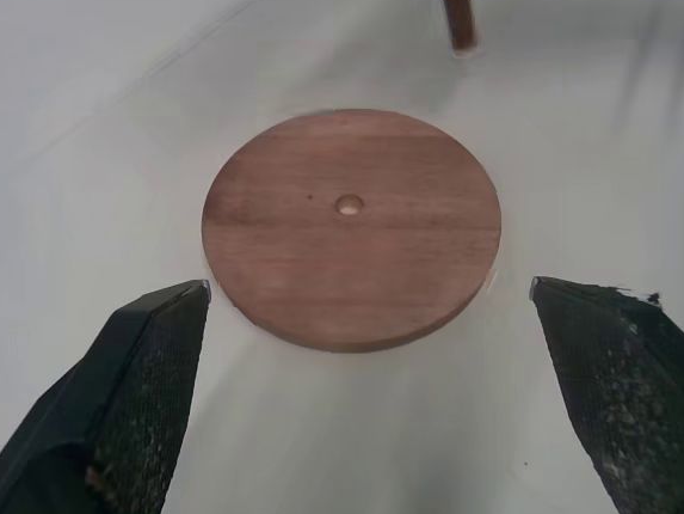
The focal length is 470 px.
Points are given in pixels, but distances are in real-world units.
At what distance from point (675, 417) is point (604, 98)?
0.274 metres

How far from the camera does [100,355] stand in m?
0.065

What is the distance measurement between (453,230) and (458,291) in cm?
3.0

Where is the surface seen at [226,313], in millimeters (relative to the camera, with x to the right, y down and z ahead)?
(-52, 25, 211)

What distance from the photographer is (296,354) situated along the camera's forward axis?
0.200 metres

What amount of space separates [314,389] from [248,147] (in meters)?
0.130

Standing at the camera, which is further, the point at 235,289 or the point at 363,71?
the point at 363,71

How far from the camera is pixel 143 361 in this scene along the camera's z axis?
0.068 meters

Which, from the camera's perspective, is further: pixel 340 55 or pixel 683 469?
pixel 340 55

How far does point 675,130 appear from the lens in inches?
10.40

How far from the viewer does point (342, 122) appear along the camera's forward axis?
254 millimetres

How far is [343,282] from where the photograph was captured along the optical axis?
200 mm

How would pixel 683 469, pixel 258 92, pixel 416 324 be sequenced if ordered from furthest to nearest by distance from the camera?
pixel 258 92
pixel 416 324
pixel 683 469

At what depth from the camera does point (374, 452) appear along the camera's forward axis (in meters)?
0.173

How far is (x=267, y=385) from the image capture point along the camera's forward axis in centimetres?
19.2

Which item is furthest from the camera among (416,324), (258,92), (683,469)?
(258,92)

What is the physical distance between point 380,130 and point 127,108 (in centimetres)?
17.4

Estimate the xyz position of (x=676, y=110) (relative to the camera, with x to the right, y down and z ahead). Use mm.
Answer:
(194, -85, 274)

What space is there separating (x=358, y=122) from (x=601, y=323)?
0.645 ft

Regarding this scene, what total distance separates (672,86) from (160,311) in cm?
33.1

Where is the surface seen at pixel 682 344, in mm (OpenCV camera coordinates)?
(48, 12, 67)

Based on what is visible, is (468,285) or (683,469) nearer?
(683,469)

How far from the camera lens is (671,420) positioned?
0.063 meters
